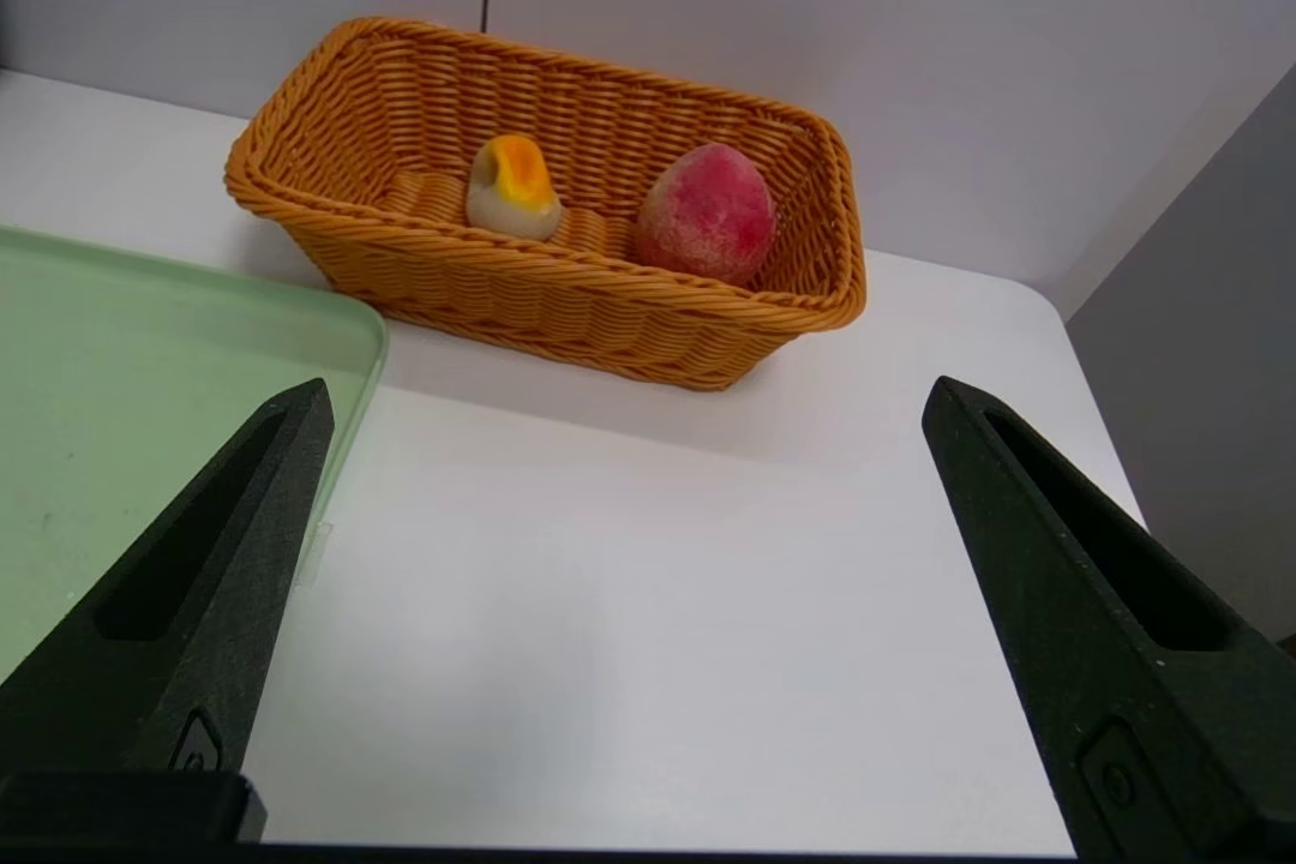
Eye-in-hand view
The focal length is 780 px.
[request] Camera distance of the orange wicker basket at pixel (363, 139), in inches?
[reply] 17.8 in
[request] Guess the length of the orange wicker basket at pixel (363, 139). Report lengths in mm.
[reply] 293 mm
